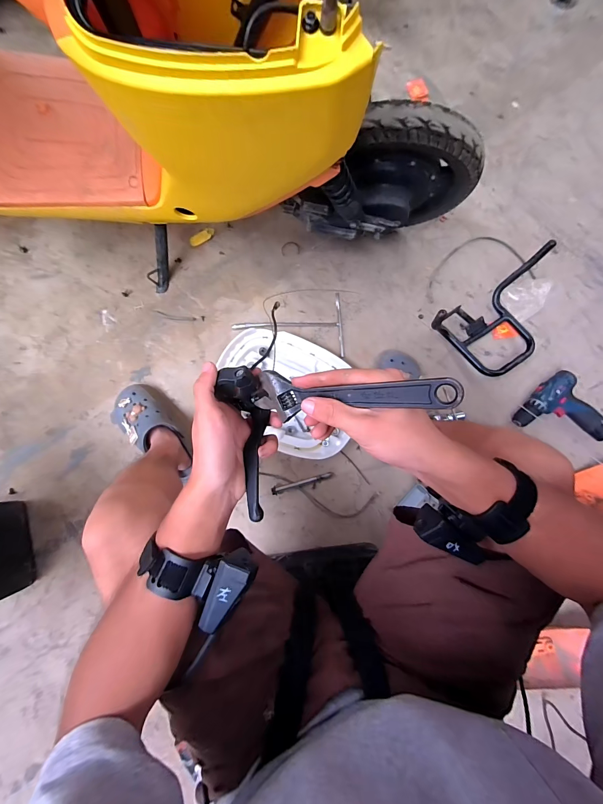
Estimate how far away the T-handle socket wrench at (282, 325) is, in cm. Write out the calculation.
Edge pixels: (232, 326), (345, 356)
True span across the line of sight ≈ 30.5 cm
Span in the image = √((345 − 232)² + (356 − 326)²) = 117 px
Focal length ≈ 310 px
Depth = focal length × true span / span in the image = 310 × 30.5 / 117 = 80.8 cm
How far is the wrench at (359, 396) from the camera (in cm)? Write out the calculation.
Edge pixels: (263, 396), (458, 405)
True span across the line of sight ≈ 17.3 cm
Span in the image = √((458 − 263)² + (405 − 396)²) = 195 px
Depth = focal length × true span / span in the image = 310 × 17.3 / 195 = 27.5 cm
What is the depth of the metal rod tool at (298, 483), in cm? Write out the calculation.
Edge pixels: (271, 491), (333, 476)
True span across the line of sight ≈ 15.2 cm
Span in the image = √((333 − 271)² + (491 − 476)²) = 64 px
Depth = focal length × true span / span in the image = 310 × 15.2 / 64 = 73.6 cm
